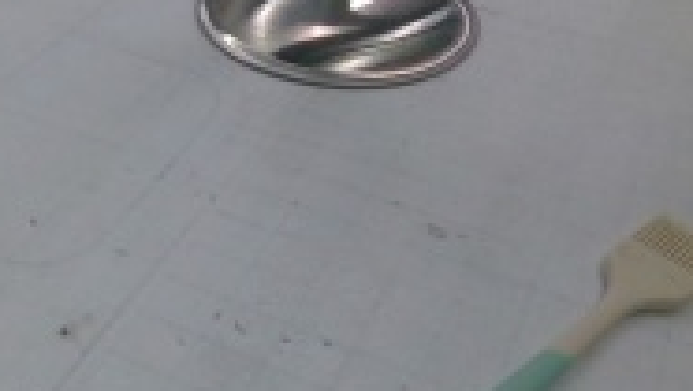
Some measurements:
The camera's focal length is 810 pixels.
Prompt: Between the spot at [113, 322] and the spot at [516, 91], how much farther out is the latter in cm? Return JSON.
Response: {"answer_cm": 13.9}

Prompt: Camera-to-spot at [624, 161] range in cm? Return JSON.
Response: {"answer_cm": 37.2}

Prompt: I need the actual distance from the spot at [16, 385] to the spot at [333, 258], not the on-screen one. Give it in cm. Return JSON.
Response: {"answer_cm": 12.3}

Prompt: distance from camera to the spot at [333, 258] in cm? Return JSON.
Response: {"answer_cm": 30.5}

Prompt: Give me the range from the camera to the spot at [530, 35]. Give it in cm. Return JSON.
Response: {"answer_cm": 45.0}

